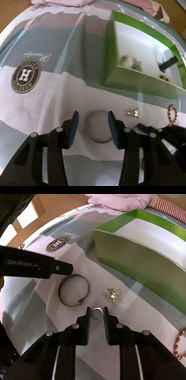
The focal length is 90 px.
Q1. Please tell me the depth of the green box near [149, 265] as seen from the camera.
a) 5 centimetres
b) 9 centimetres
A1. b) 9 centimetres

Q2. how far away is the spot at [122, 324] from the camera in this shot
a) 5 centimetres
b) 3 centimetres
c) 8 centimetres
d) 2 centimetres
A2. c) 8 centimetres

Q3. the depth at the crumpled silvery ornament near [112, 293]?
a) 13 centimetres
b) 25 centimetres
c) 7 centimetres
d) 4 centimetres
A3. a) 13 centimetres

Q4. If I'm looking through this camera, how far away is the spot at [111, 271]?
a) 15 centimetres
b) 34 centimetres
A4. a) 15 centimetres

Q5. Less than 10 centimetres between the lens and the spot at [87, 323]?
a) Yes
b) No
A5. a) Yes

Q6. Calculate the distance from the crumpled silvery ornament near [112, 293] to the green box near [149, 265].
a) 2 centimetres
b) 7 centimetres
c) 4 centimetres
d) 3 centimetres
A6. b) 7 centimetres

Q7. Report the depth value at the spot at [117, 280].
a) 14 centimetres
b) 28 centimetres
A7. a) 14 centimetres

